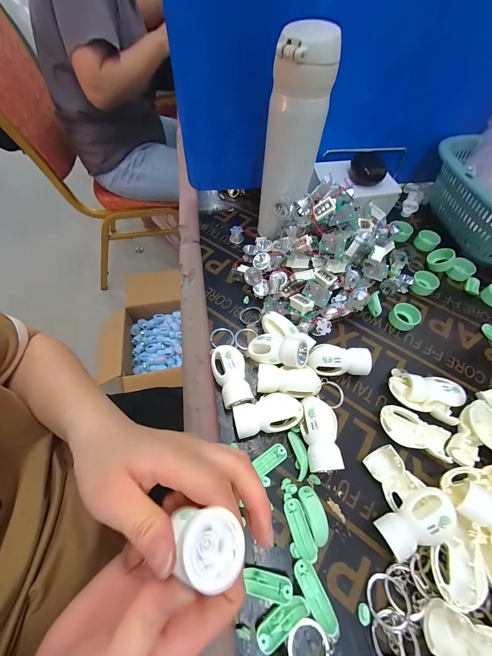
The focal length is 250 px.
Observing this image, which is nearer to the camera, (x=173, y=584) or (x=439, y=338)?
(x=173, y=584)

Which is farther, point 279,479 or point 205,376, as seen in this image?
point 205,376

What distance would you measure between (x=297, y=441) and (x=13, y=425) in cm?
27.1

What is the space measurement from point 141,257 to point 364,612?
1.508 meters

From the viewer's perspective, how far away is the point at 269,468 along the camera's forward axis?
0.774ft

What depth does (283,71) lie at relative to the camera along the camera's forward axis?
235 millimetres

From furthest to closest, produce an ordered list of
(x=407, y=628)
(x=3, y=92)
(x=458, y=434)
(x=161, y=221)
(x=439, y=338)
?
(x=161, y=221)
(x=3, y=92)
(x=439, y=338)
(x=458, y=434)
(x=407, y=628)

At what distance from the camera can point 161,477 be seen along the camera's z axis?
0.152 metres

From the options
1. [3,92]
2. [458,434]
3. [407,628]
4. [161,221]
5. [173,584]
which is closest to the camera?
[173,584]

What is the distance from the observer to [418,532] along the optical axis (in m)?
0.200

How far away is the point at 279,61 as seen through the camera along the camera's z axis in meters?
0.234

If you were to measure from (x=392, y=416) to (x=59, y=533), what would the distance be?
344 millimetres

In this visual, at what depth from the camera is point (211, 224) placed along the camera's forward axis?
417mm

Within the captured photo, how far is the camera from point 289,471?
0.237 meters

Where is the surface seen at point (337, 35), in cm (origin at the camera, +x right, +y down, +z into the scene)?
(8.0, -25.5, 21.5)

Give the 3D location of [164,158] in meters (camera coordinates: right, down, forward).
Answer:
(-0.270, -0.566, 0.835)

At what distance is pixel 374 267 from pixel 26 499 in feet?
1.504

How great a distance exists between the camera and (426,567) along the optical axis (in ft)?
0.670

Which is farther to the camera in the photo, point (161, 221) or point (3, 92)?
point (161, 221)

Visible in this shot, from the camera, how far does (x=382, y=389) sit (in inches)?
11.05

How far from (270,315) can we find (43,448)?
27.8 centimetres

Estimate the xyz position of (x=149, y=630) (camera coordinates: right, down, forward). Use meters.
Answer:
(-0.048, 0.152, 0.129)

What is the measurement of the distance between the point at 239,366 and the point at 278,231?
216 mm
